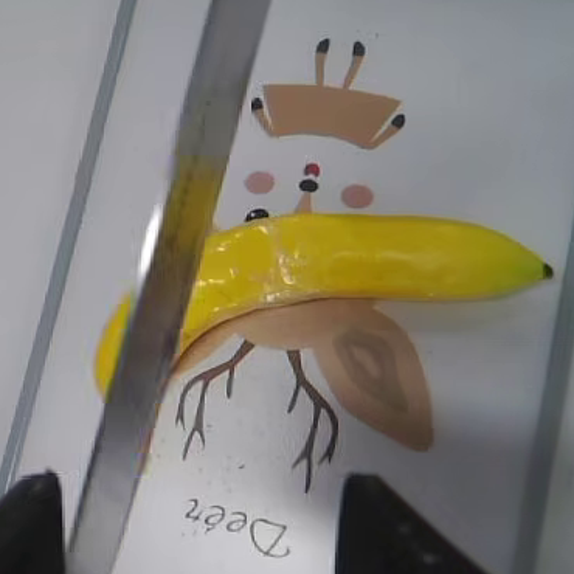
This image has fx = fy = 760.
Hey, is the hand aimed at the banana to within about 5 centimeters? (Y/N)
Y
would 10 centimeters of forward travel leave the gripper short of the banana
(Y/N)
Y
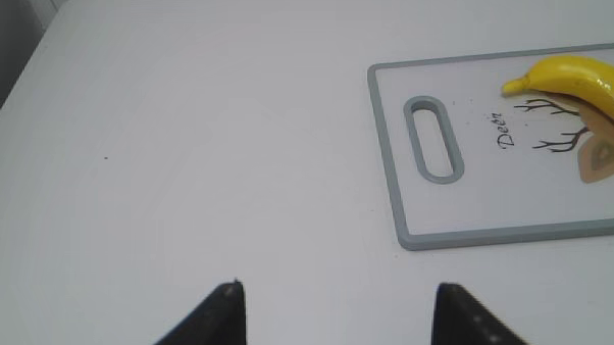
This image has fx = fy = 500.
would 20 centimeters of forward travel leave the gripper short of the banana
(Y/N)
Y
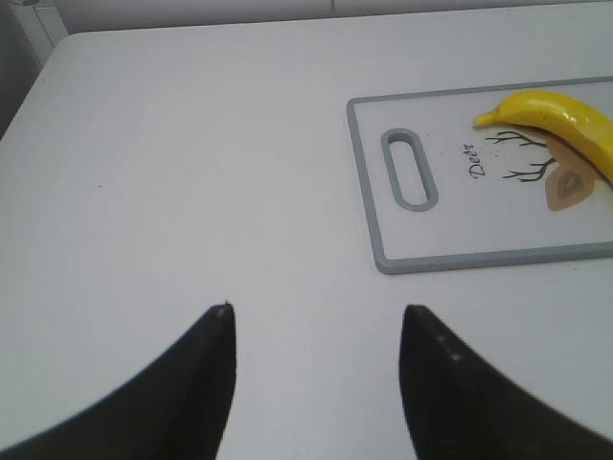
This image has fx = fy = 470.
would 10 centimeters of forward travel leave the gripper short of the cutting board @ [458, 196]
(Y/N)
Y
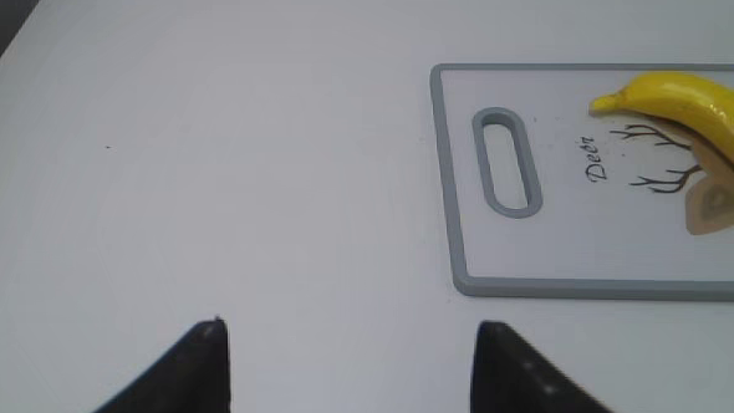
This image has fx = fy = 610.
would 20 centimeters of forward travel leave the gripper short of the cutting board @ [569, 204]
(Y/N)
Y
